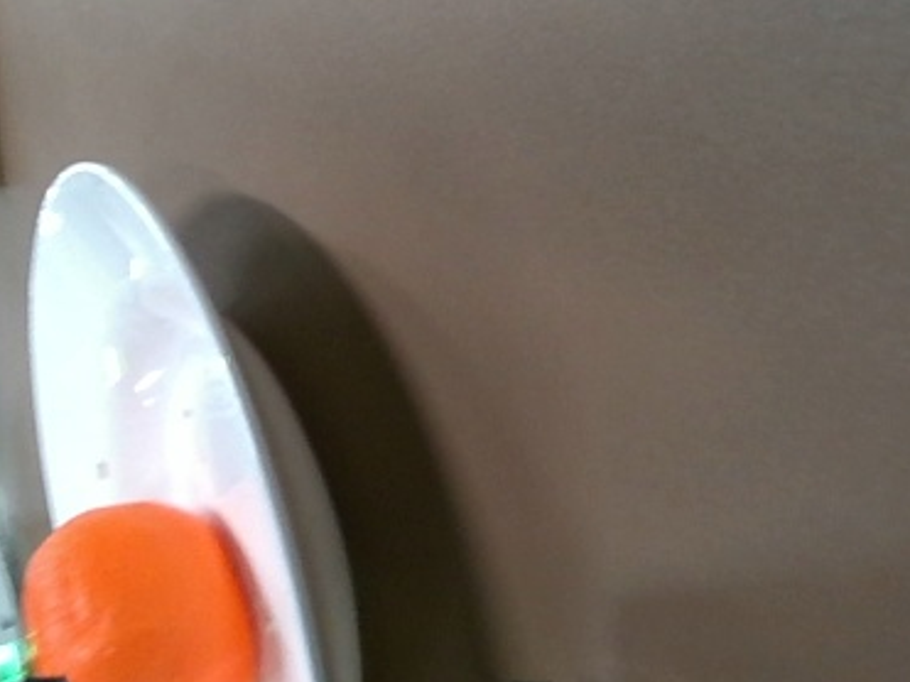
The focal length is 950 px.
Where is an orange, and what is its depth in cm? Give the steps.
Location: (145, 629)
Edge pixels: (31, 654), (260, 612)
Span in the image = √((260 − 31)² + (654 − 612)²) = 233 px
True span ≈ 6.3 cm
Depth = focal length × true span / span in the image = 950 × 6.3 / 233 = 25.7 cm
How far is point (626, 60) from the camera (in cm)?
12.2
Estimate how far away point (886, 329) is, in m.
0.10
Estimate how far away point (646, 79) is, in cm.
12.0
